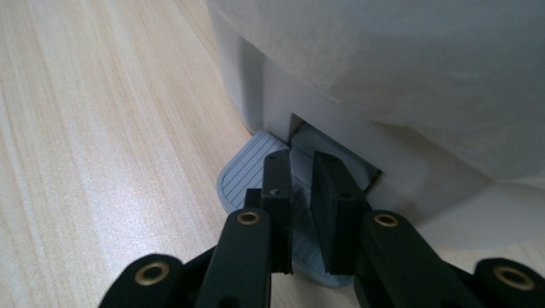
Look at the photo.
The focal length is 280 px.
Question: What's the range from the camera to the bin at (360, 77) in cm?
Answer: 4.1 centimeters

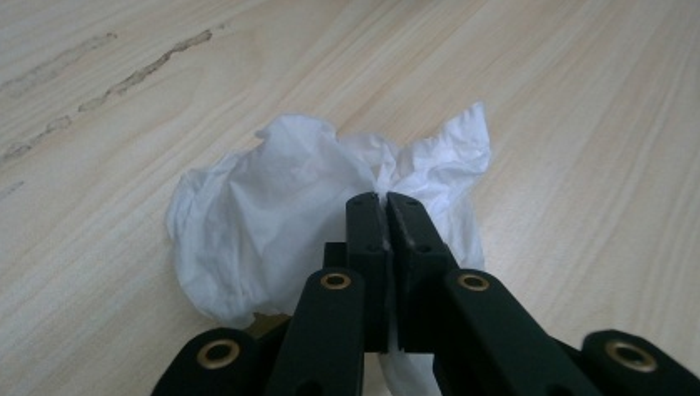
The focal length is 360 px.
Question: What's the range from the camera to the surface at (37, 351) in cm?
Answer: 10.2 centimeters

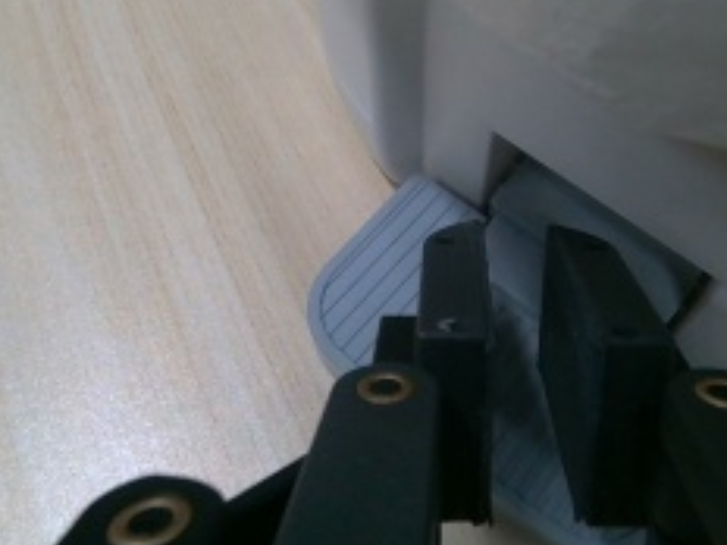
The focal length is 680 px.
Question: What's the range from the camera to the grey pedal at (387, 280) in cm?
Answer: 9.8 centimeters

